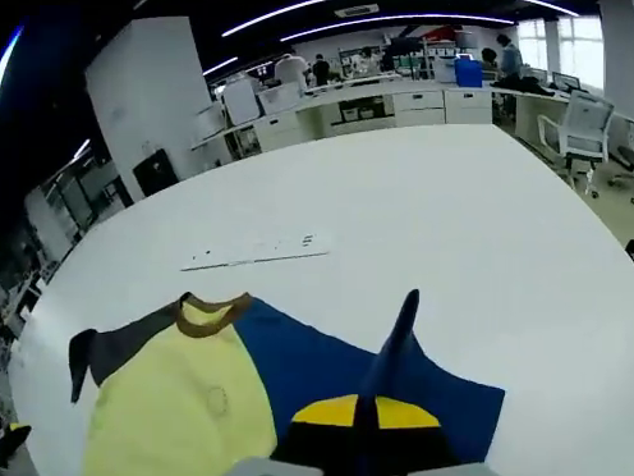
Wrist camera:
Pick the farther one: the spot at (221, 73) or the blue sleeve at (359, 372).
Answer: spot at (221, 73)
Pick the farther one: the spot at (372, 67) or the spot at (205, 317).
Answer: spot at (372, 67)
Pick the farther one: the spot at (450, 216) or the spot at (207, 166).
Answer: spot at (207, 166)
